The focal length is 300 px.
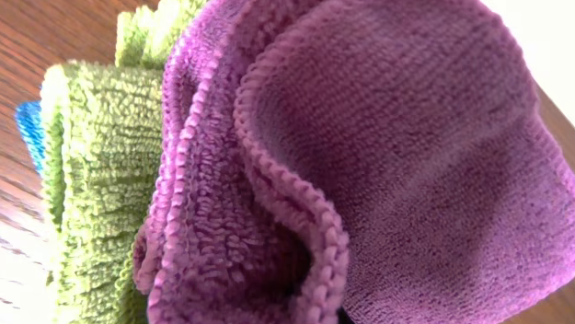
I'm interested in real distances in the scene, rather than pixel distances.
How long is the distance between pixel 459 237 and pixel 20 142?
7.59 inches

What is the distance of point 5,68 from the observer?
13.9 centimetres

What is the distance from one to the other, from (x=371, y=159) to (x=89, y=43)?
15.2 centimetres

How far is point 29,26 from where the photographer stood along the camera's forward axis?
0.465 feet

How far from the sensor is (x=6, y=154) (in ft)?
0.462

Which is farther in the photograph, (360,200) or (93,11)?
(93,11)

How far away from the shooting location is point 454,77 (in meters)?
0.076

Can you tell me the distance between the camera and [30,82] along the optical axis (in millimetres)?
143

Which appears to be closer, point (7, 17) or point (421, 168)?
point (421, 168)

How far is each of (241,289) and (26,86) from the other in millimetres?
153

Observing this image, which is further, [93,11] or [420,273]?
[93,11]

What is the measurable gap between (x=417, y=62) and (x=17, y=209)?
0.604ft

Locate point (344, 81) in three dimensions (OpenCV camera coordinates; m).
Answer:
(0.014, -0.020, 0.075)

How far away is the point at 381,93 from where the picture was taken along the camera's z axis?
0.076 m

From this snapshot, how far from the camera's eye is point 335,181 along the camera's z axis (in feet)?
0.277

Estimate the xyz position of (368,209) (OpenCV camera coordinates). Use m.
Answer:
(0.024, 0.014, 0.088)

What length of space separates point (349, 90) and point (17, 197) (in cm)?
16.5

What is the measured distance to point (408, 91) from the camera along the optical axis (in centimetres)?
7.6

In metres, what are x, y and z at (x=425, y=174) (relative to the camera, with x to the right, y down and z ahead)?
(0.040, 0.004, 0.087)

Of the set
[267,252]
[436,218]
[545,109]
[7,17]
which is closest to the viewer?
[267,252]

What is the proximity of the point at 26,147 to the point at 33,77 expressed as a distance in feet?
0.111

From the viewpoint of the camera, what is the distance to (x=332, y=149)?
0.267ft

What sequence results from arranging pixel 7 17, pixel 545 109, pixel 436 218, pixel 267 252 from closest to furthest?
1. pixel 267 252
2. pixel 436 218
3. pixel 7 17
4. pixel 545 109
